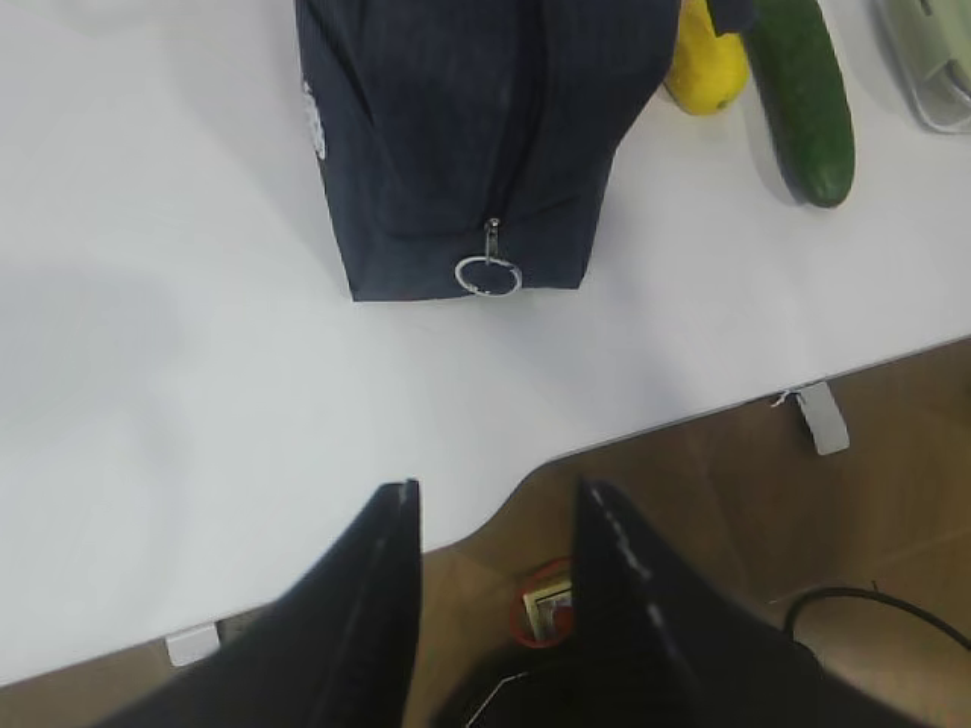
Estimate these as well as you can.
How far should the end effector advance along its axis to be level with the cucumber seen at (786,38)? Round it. Only counting the approach direction, the cucumber seen at (786,38) is forward of the fingertip plane by 39 centimetres.
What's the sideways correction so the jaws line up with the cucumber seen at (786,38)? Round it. The lateral shift required before the jaws line up with the cucumber seen at (786,38) is 18 centimetres to the right.
